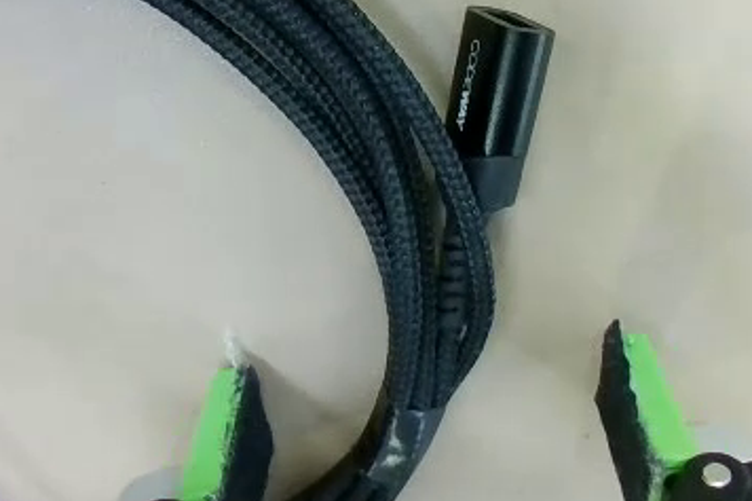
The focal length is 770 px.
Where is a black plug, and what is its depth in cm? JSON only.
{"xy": [505, 87], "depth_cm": 11.8}
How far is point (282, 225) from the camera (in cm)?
14.1
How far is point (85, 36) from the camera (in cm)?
12.9
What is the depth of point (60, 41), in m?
0.130
